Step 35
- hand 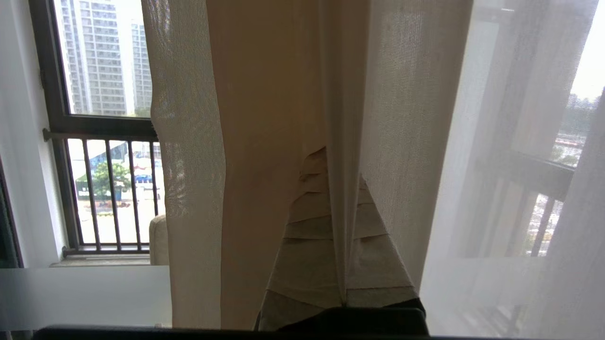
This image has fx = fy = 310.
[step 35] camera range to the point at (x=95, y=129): 1.8 meters
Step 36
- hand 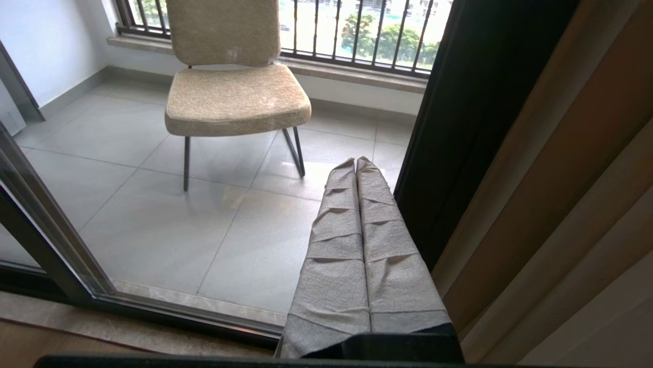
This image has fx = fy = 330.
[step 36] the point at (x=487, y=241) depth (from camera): 0.5 meters
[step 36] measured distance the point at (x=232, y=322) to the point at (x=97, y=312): 0.5 meters
